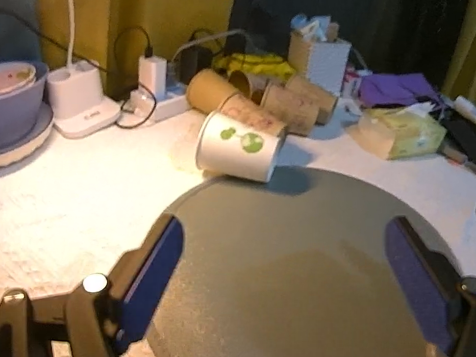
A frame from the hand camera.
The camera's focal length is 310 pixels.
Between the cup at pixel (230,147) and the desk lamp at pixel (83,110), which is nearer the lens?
The cup.
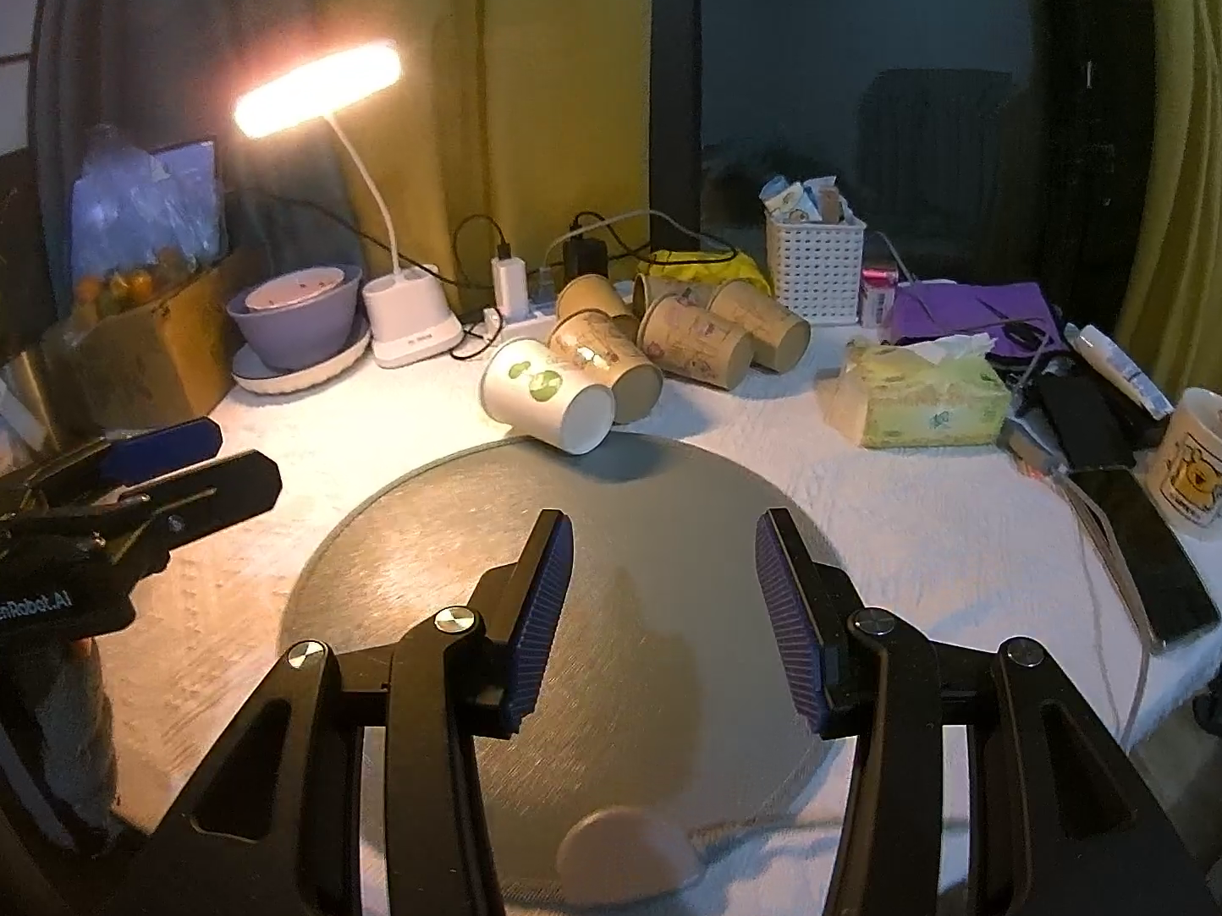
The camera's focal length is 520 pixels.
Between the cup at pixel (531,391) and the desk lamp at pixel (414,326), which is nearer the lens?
The cup.
